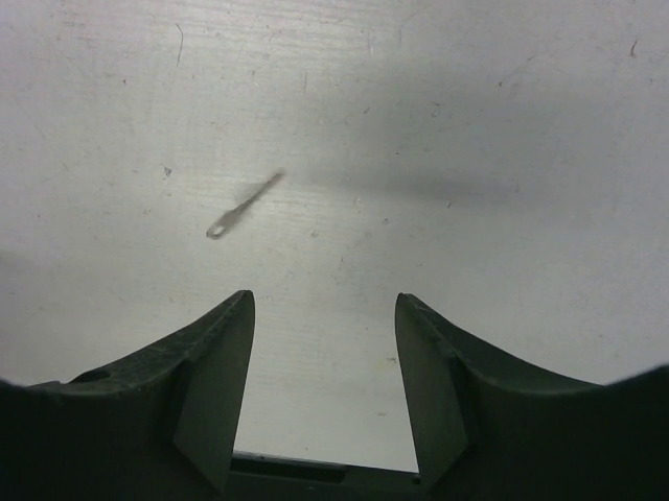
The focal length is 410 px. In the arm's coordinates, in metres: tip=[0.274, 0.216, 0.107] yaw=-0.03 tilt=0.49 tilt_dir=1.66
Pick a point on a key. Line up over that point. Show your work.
Key: pixel (243, 205)
Spot straight below the gripper: (337, 215)
Offset right in the image ≈ -0.057 m
Offset up in the image ≈ 0.006 m
Image right, in the arm's axes = (cos(yaw), sin(yaw)) = (cos(-0.03), sin(-0.03)) = (1.000, -0.030)
Image up, in the arm's axes = (-sin(yaw), cos(yaw)) = (0.030, 1.000)
Move = offset right × image right + offset up × image up = -0.057 × (1.000, -0.030) + 0.006 × (0.030, 1.000) = (-0.057, 0.008) m
Goal = tip + move = (0.274, 0.216) + (-0.057, 0.008) = (0.217, 0.224) m
Length of the move = √((-0.057)² + 0.008²) = 0.058 m
Lined up before moving (within 0.02 m)? 0.058 ≥ 0.02, so no
